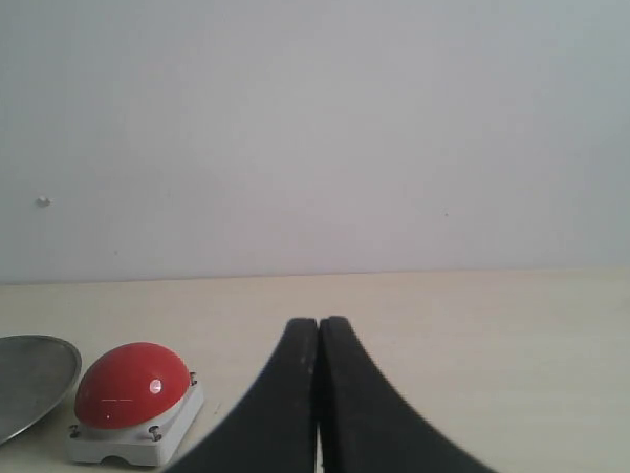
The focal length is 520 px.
plate position in the image	(21, 384)
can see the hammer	no
red button pixel	(132, 394)
